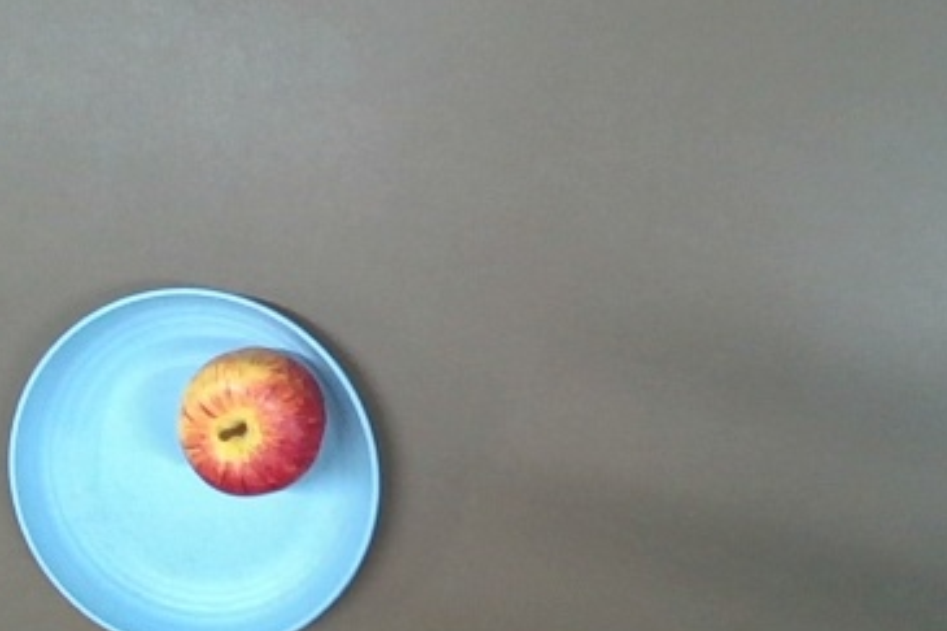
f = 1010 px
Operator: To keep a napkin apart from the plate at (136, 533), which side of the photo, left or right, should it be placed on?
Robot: right
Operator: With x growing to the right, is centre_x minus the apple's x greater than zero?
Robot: yes
